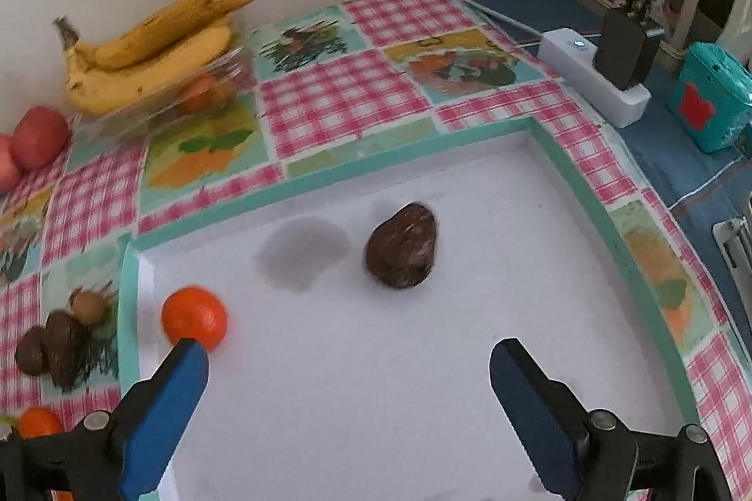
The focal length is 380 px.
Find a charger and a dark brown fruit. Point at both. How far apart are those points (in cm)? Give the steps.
Charger: pixel (628, 46), depth ≈ 20.6 cm
Dark brown fruit: pixel (401, 248), depth ≈ 19.1 cm
Difference across the image ≈ 25.2 cm
Depth difference = 20.6 - 19.1 = 1.5 cm
Total distance = √(difference across the image² + depth difference²) = √(25.2² + 1.5²) = 25.2 cm
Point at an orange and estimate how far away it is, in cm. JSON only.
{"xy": [193, 311], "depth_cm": 18.9}
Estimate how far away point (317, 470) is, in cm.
16.8
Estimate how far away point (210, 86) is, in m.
0.288
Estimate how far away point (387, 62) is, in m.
0.326
